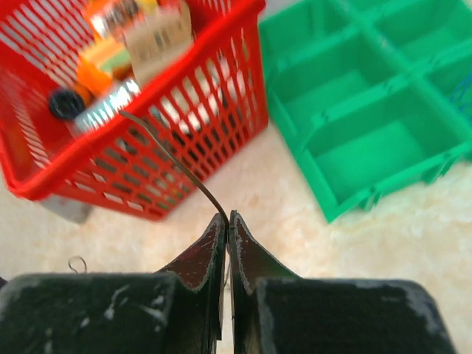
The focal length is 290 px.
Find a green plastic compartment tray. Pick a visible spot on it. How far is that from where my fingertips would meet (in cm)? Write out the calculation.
Where the fingertips would meet: pixel (228, 218), depth ≈ 14.9 cm
Green plastic compartment tray: pixel (363, 74), depth ≈ 47.6 cm
Ahead = object depth − fingertip depth = 47.6 − 14.9 = 32.7 cm
Right of the fingertips ≈ 21.5 cm
Down from the fingertips ≈ -19.5 cm
Distance = √(ahead² + right² + down²) = √(32.7² + 21.5² + (-19.5)²) = 43.7 cm
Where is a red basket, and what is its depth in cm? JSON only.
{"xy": [89, 169], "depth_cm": 29.1}
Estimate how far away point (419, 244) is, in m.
0.36
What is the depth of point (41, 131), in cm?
39.1
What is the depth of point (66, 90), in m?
0.47
